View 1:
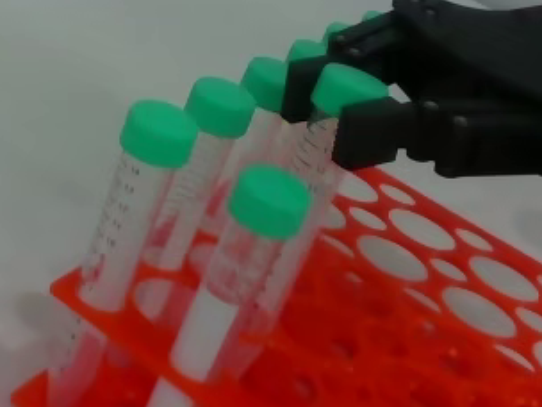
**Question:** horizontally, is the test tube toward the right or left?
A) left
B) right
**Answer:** A) left

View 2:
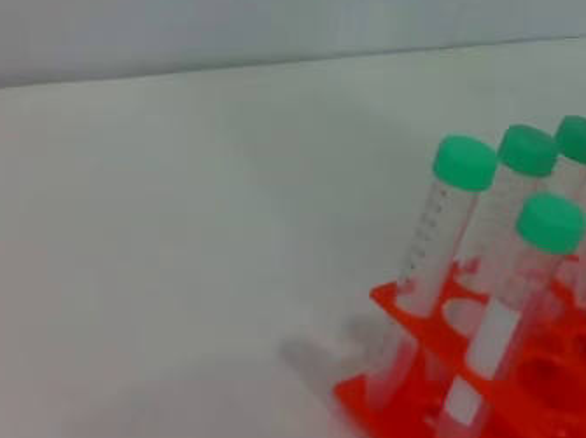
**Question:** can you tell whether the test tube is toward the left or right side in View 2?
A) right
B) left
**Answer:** A) right

